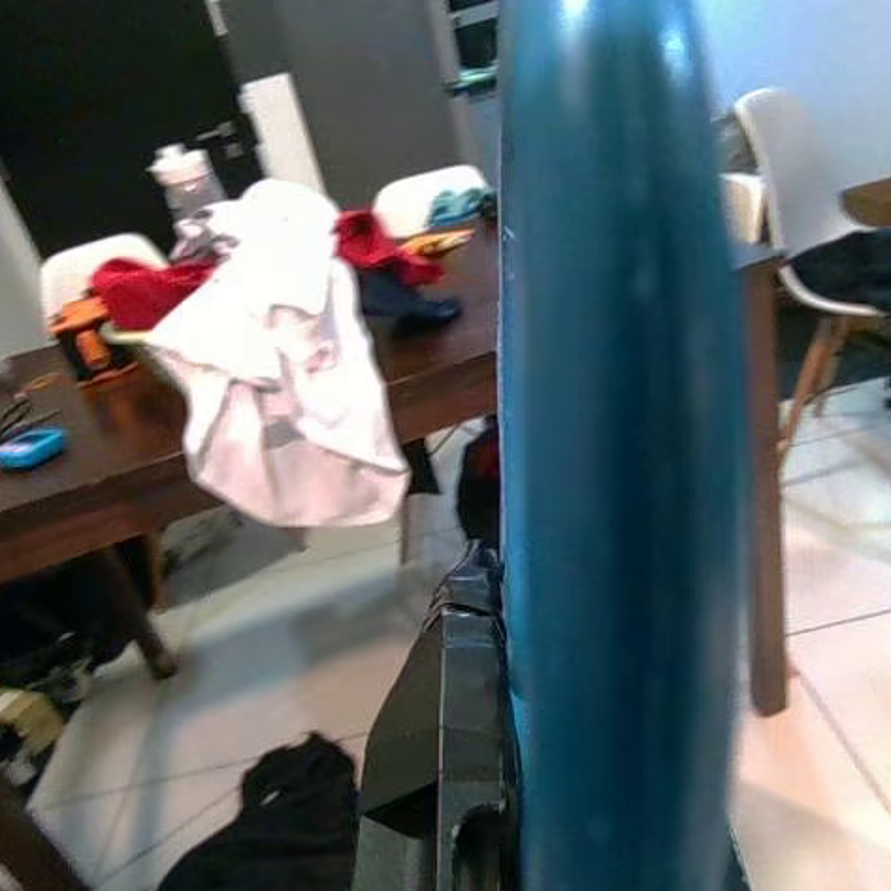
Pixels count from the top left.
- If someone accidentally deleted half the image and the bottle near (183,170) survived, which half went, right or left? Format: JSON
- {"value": "right"}
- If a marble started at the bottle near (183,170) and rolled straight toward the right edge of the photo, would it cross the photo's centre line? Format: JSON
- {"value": "yes"}
